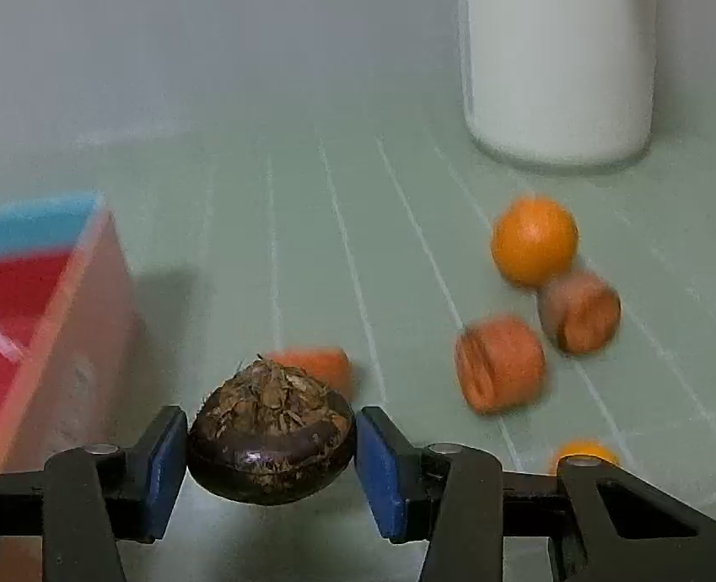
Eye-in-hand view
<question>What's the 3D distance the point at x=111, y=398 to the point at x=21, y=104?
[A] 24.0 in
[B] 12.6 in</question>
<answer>B</answer>
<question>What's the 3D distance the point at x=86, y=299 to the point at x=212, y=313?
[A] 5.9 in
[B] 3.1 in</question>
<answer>B</answer>
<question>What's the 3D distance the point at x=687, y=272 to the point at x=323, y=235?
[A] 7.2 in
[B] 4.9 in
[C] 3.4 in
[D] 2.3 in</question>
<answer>A</answer>
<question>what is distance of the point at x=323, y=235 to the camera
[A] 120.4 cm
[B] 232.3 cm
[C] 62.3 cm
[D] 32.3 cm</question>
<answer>D</answer>
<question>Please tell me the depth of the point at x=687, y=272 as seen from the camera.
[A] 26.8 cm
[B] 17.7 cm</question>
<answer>A</answer>
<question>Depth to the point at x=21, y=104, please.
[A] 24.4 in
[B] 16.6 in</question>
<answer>B</answer>
